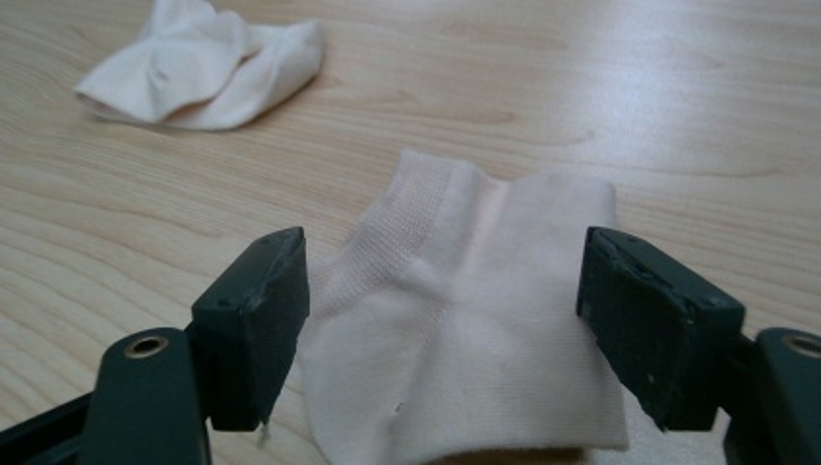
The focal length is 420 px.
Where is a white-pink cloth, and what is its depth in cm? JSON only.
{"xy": [210, 68], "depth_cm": 19.5}
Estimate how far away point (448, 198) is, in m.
0.136
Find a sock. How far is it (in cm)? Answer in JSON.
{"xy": [452, 361], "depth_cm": 10.8}
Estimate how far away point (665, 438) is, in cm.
9.8
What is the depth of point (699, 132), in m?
0.164
